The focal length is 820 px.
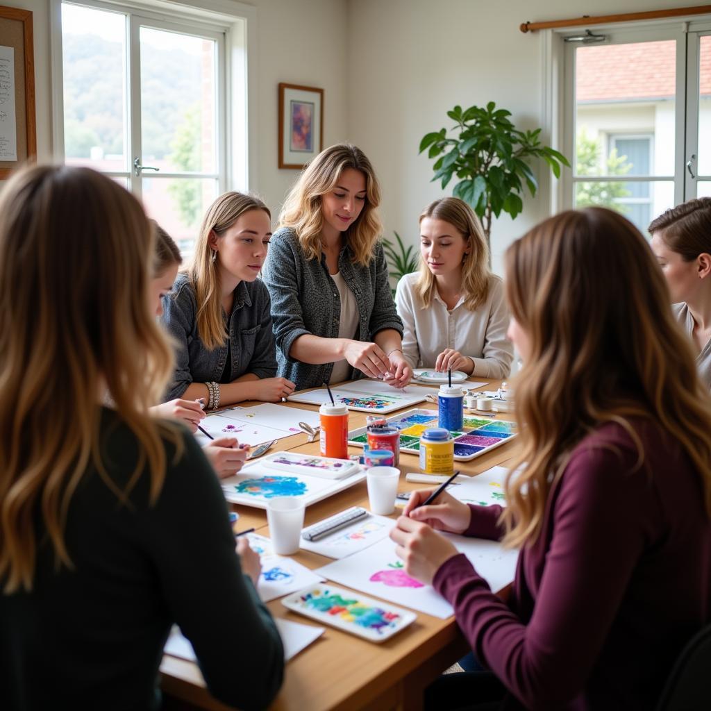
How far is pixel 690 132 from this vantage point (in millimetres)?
4332

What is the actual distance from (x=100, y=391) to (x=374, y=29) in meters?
4.66

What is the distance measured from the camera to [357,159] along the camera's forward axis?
2883 mm

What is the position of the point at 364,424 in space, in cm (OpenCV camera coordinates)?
(2, 19, 221)

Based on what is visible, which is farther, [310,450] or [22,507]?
[310,450]

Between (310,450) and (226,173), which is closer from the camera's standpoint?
(310,450)

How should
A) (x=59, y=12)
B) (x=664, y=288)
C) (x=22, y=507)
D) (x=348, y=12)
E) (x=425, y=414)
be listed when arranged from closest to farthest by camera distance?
(x=22, y=507), (x=664, y=288), (x=425, y=414), (x=59, y=12), (x=348, y=12)

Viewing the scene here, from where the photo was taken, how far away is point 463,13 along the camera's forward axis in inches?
186

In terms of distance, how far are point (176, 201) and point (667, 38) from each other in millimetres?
2728

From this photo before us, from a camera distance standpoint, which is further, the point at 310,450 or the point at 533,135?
the point at 533,135

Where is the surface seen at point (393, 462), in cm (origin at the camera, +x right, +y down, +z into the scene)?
(8, 23, 178)

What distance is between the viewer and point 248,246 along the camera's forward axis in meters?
2.50

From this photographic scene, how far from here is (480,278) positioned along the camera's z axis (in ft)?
10.3

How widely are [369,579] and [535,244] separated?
22.3 inches

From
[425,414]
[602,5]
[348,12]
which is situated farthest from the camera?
[348,12]

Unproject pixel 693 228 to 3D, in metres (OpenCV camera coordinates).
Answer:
(0.92, -0.34, 2.23)

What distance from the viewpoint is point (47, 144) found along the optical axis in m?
3.63

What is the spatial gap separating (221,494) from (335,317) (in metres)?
2.03

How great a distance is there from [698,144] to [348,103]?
2.13 meters

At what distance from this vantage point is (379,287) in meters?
3.10

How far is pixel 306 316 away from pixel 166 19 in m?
2.16

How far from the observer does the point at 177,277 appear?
98.7 inches

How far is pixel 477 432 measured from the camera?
6.98 feet
